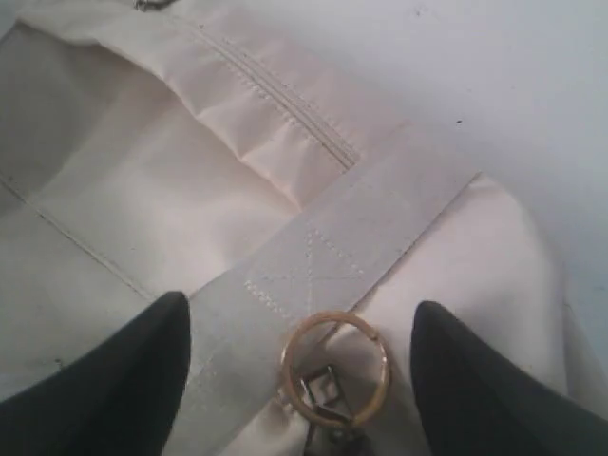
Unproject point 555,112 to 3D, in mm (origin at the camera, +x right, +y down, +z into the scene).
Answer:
(141, -53, 264)

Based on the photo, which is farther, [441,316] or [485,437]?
[441,316]

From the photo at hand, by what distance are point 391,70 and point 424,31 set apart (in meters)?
0.031

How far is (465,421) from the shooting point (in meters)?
0.087

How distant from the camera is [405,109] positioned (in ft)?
0.918

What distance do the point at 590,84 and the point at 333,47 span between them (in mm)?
147

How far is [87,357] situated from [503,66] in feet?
0.878

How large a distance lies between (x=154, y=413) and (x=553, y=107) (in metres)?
0.259

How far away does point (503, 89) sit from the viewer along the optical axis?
27.1 centimetres

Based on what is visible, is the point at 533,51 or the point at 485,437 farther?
the point at 533,51

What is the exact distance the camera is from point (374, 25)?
0.292 metres

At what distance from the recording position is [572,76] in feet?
0.869

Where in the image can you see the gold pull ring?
(332, 369)

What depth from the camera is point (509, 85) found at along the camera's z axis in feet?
0.889

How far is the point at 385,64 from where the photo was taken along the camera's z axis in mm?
287

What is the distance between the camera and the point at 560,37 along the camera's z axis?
0.269 m

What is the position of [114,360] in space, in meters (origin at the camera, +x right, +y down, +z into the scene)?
(-0.033, 0.027, 0.083)

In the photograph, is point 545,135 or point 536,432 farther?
point 545,135
